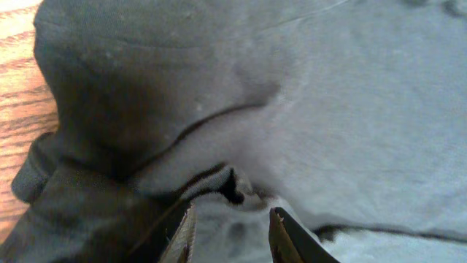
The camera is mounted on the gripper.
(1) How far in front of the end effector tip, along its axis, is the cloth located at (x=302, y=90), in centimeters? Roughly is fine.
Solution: 6
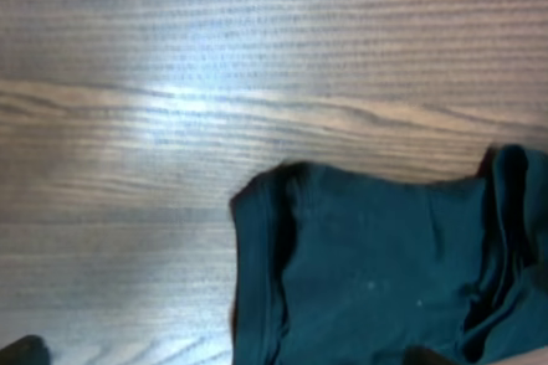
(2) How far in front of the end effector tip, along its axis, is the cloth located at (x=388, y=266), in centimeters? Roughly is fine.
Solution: 17
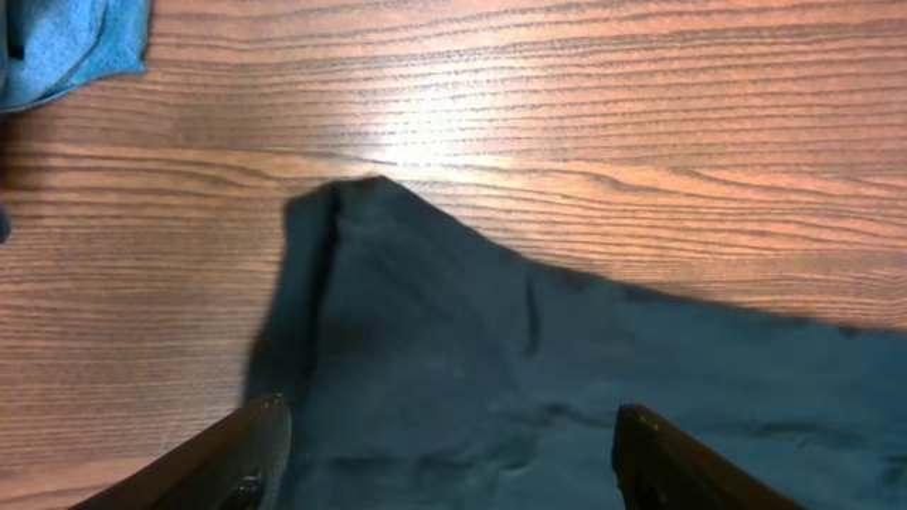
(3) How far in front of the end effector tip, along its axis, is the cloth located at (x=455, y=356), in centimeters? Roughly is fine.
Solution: 15
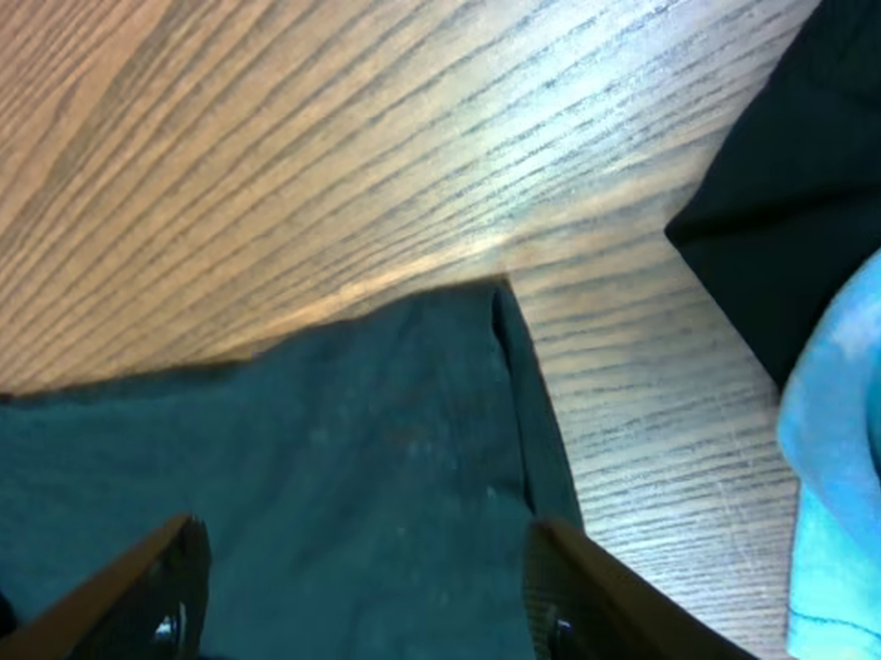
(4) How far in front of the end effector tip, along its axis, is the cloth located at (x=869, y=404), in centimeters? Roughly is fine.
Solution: 5
